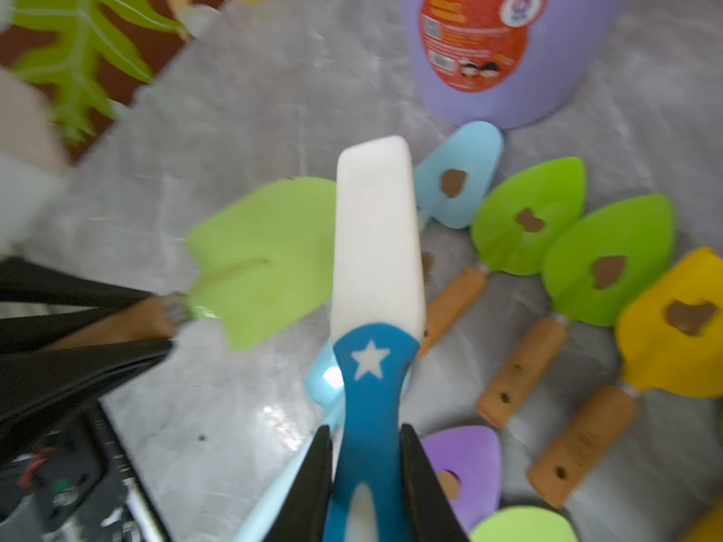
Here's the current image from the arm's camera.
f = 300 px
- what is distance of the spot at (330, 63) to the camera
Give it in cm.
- From the lens, the spot at (330, 63) is about 37 centimetres away.
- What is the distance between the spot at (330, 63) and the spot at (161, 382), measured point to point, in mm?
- Going straight from the spot at (330, 63) to the spot at (161, 382) covers 381 millimetres.
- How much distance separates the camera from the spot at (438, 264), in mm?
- From the viewpoint of this photo, the spot at (438, 264) is 267 millimetres away.
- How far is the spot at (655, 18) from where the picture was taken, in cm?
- In camera coordinates, the spot at (655, 18) has a depth of 28 centimetres.
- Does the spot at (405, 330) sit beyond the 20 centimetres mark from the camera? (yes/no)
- No.
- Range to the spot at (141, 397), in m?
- The camera sees the spot at (141, 397) at a depth of 0.30 metres.
